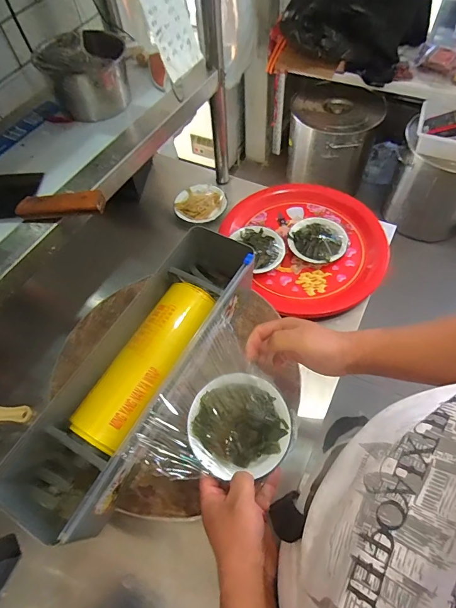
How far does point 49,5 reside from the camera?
0.744 meters

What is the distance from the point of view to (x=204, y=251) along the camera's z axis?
0.661 meters

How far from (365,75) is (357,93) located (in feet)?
0.569

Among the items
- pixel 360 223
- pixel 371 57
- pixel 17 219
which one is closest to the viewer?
pixel 17 219

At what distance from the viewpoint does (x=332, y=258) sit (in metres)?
0.811

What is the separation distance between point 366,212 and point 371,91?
4.086 ft

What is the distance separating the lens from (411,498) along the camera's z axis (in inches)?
9.70

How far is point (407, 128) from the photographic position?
1.596 metres

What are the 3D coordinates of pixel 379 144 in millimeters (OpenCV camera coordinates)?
(812, -856, 1967)

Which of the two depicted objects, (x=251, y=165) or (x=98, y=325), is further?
(x=251, y=165)

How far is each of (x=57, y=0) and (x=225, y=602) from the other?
103.6 cm

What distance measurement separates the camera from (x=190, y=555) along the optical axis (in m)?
0.614

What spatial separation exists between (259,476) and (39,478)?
32.5 centimetres

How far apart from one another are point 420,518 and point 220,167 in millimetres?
888

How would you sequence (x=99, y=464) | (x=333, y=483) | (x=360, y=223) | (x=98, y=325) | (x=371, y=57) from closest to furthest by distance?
(x=333, y=483)
(x=99, y=464)
(x=98, y=325)
(x=360, y=223)
(x=371, y=57)

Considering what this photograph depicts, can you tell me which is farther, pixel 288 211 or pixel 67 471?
pixel 288 211

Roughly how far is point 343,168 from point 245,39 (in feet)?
2.348

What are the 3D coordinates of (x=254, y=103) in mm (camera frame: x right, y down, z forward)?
(134, -1006, 1840)

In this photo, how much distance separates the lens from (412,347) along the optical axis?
439 mm

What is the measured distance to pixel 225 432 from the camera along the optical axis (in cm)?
46.5

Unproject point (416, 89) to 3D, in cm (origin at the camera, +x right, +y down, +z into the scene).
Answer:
(85.3, -97.3, 166.4)

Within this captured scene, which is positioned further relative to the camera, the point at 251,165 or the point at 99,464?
the point at 251,165

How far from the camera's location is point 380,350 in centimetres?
44.8
